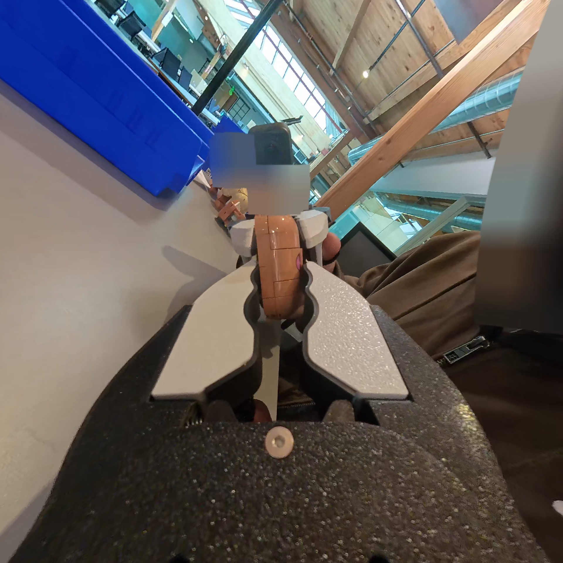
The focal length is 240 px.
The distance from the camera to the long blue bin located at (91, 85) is 25 cm.
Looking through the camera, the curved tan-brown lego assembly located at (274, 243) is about 12 cm away.
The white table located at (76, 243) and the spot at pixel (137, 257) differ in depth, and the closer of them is the white table located at (76, 243).
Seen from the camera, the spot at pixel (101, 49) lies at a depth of 23 cm.
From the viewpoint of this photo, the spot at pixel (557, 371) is 18 cm away.
